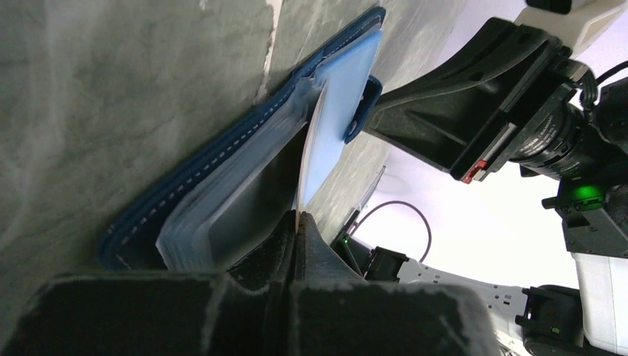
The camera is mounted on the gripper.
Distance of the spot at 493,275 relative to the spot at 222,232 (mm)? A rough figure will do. 887 mm
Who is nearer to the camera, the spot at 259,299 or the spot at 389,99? the spot at 259,299
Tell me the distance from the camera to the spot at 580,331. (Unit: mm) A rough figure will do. 393 mm
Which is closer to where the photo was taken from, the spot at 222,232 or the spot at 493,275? the spot at 222,232
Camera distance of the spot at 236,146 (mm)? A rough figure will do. 99 mm
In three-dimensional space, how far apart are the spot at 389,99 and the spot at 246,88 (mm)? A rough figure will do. 135 mm
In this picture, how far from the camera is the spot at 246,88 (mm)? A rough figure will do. 94 mm
